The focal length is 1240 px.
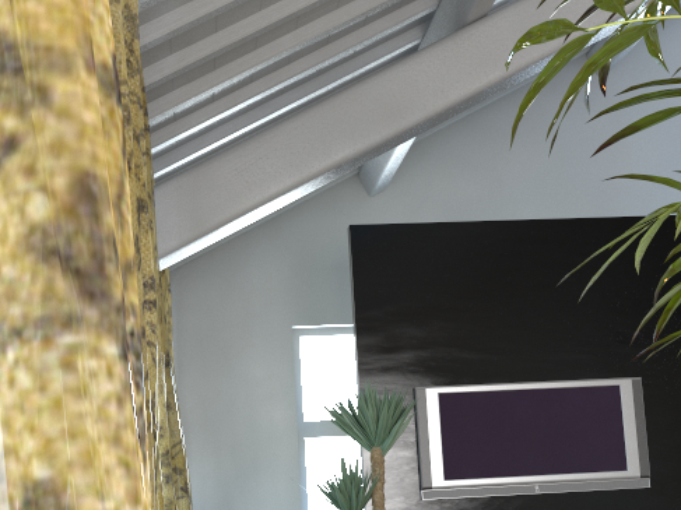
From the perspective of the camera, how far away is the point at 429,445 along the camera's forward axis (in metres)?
7.01

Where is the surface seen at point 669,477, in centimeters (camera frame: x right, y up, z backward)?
(191, -129, -719)

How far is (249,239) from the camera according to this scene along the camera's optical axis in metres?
8.91

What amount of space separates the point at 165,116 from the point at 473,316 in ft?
7.99

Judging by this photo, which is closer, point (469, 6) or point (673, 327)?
point (469, 6)

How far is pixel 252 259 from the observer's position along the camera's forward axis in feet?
29.1

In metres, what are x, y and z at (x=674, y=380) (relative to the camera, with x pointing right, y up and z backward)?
(1.97, -0.74, -7.31)

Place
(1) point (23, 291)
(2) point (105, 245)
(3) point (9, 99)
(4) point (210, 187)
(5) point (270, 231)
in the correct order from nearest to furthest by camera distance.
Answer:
(4) point (210, 187) → (5) point (270, 231) → (2) point (105, 245) → (3) point (9, 99) → (1) point (23, 291)

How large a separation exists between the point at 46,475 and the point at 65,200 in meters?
2.99

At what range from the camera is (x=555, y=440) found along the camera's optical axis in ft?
23.3

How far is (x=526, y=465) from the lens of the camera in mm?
7053

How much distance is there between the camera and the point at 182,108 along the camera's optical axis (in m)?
5.69

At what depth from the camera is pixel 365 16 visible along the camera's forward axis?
5.66 m

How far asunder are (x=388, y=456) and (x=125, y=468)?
464cm

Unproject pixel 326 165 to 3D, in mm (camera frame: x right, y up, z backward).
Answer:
(-64, 405, -5669)

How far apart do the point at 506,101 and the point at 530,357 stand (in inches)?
108

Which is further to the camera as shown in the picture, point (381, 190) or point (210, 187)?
point (381, 190)

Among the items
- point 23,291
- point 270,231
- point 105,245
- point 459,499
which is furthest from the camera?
point 23,291

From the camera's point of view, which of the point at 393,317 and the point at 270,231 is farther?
the point at 270,231

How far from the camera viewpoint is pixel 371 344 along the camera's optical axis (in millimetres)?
7147

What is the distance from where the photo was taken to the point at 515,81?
608cm

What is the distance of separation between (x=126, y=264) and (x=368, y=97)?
4741 millimetres

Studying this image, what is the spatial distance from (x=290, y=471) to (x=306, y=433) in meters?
0.32
